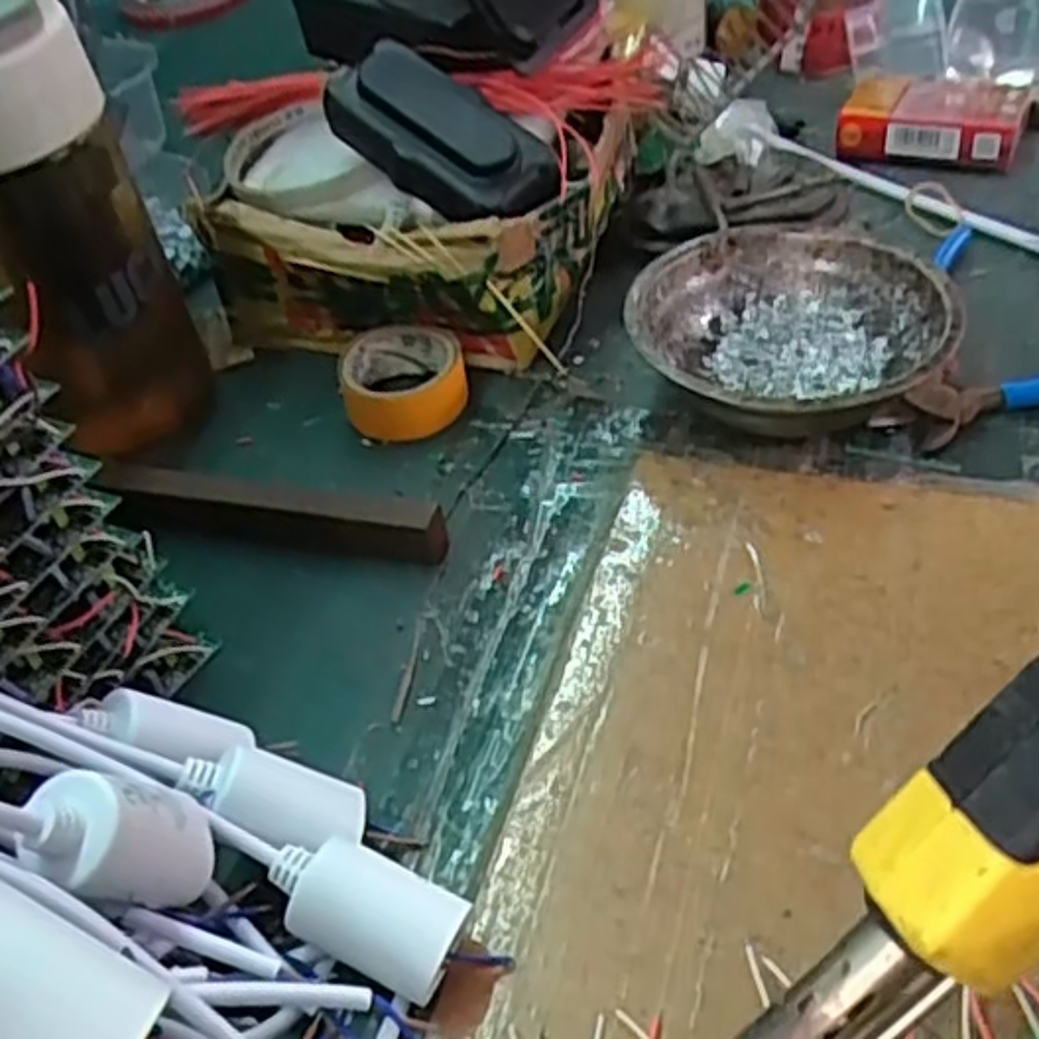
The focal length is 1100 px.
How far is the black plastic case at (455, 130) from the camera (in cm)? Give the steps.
Opposite edges: (344, 69), (535, 209)
Actual size: about 10.3 cm
Size in pixels = sqrt((535 - 344)^2 + (209 - 69)^2) = 237 px
Distance = focal length * actual size / size in pixels = 1100 * 10.3 / 237 = 47.8 cm
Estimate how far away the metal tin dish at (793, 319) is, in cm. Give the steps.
Opposite edges: (624, 328), (964, 328)
Actual size: about 13.9 cm
Size in pixels = 964 - 624 = 340 px
Distance = focal length * actual size / size in pixels = 1100 * 13.9 / 340 = 45.0 cm
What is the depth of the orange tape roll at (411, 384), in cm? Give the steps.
Opposite edges: (339, 384), (469, 384)
Actual size: about 5.7 cm
Size in pixels = 469 - 339 = 130 px
Distance = focal length * actual size / size in pixels = 1100 * 5.7 / 130 = 48.2 cm
